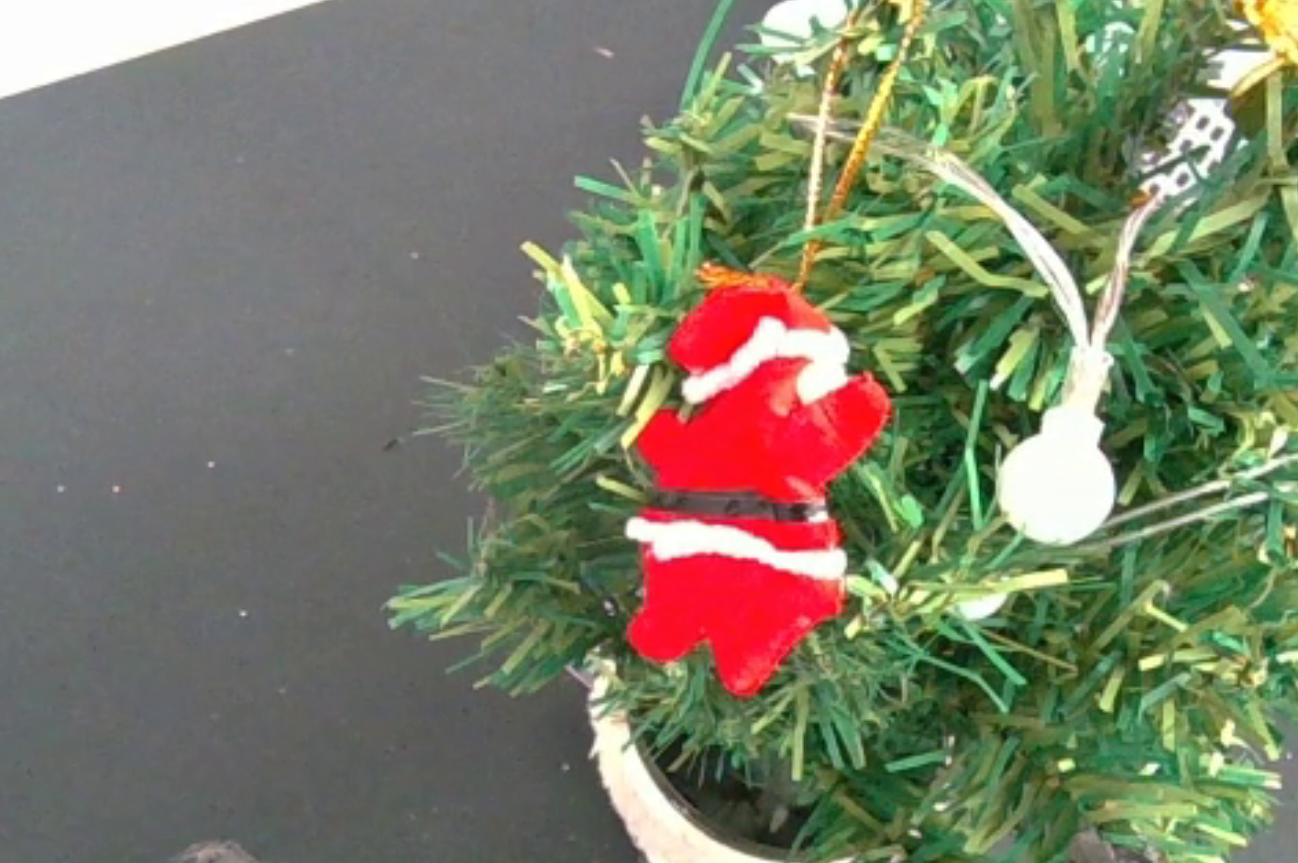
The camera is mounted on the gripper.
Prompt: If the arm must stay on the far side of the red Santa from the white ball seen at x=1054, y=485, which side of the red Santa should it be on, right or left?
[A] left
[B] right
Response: A

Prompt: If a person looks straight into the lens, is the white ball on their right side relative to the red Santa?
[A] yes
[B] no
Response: B

